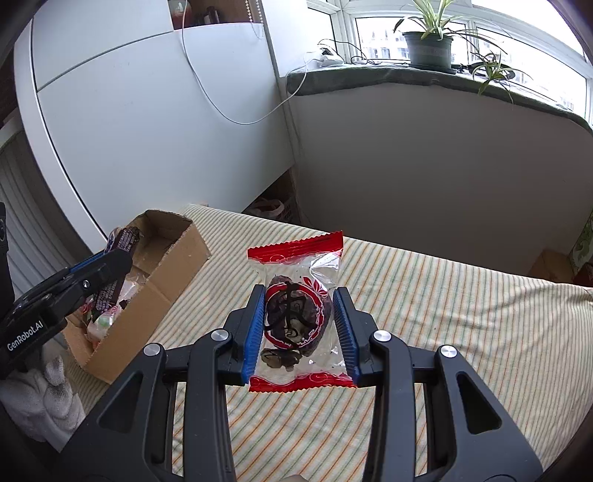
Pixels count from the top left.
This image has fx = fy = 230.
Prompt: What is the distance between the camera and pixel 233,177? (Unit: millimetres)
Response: around 574 millimetres

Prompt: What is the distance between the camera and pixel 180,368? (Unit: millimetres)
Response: around 61 millimetres

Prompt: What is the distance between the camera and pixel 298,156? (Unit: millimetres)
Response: around 762 millimetres

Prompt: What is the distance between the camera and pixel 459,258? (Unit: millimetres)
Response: around 636 millimetres

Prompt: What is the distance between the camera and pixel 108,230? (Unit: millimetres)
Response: around 316 millimetres

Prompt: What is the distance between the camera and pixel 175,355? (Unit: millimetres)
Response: around 66 millimetres

